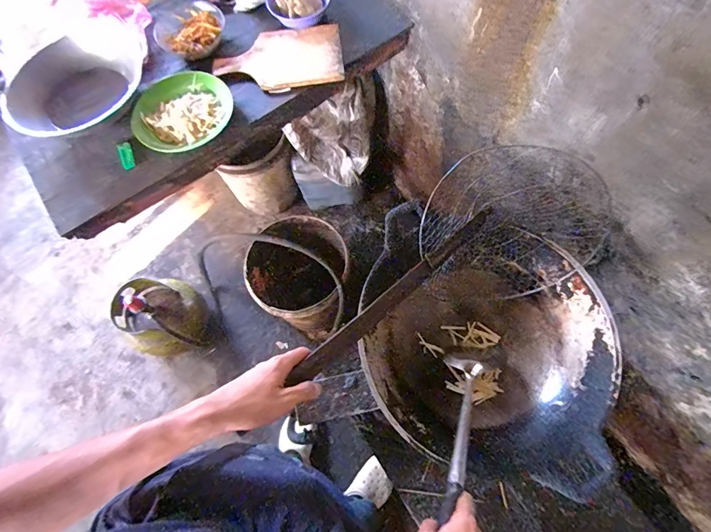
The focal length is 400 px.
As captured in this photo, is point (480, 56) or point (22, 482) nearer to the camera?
point (22, 482)

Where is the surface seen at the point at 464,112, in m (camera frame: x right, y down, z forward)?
(0.286, -0.405, 1.047)

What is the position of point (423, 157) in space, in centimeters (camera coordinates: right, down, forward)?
(23.8, -38.2, 140.1)

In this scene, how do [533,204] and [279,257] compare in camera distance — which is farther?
[279,257]

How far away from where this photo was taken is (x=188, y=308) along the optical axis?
1.410 m

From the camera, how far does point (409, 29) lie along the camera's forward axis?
1.026 metres

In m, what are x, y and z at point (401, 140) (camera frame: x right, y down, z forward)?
(0.169, -0.457, 1.449)

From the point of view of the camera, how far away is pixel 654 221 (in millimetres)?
747

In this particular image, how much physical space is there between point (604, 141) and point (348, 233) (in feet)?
3.661

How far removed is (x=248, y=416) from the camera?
40.9 centimetres

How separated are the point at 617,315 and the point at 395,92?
941mm

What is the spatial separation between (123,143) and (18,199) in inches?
63.74

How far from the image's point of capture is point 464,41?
0.900 metres

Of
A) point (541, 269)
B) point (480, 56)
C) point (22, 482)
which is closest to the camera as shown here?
point (22, 482)

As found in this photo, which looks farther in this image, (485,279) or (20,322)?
(20,322)

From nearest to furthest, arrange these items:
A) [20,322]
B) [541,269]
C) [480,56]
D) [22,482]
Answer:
1. [22,482]
2. [541,269]
3. [480,56]
4. [20,322]

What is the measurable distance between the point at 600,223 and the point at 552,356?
332 millimetres

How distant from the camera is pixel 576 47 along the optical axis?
0.672 metres

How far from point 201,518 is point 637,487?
1.613 m

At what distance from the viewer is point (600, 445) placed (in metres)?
0.625

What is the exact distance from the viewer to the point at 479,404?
0.763 metres

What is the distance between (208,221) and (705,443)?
182.9 cm

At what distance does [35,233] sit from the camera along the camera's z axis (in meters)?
1.894
